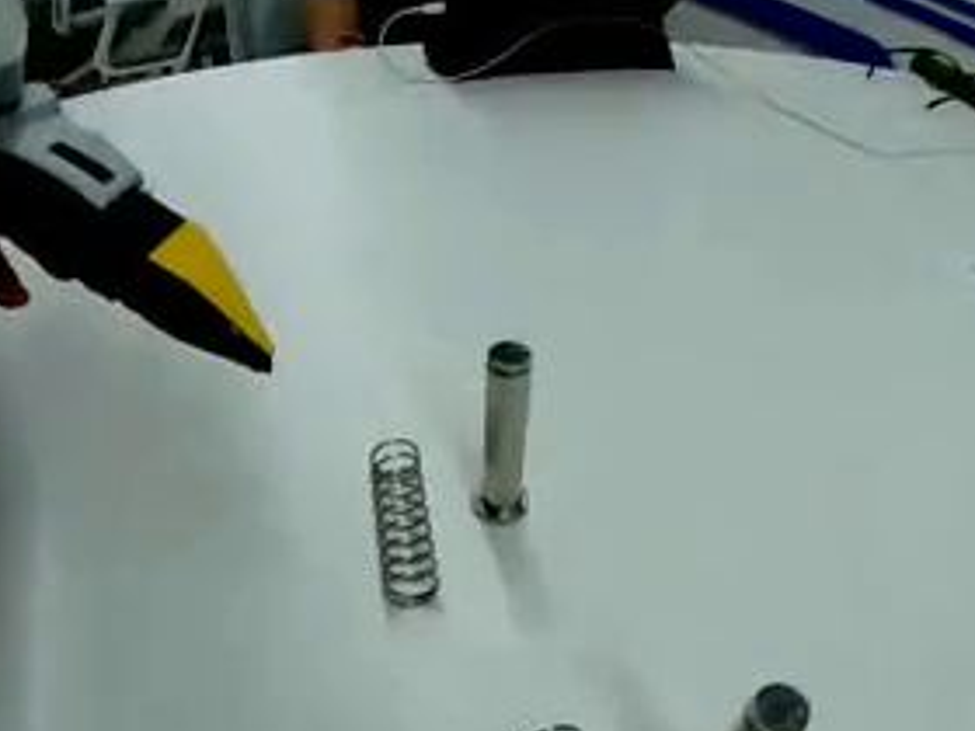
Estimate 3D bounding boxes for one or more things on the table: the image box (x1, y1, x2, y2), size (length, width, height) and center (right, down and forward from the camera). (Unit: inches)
- silver metal pin: [474, 341, 533, 526]; [0.5, 0.4, 2.2]; [0.2, 0.8, 7.8] in

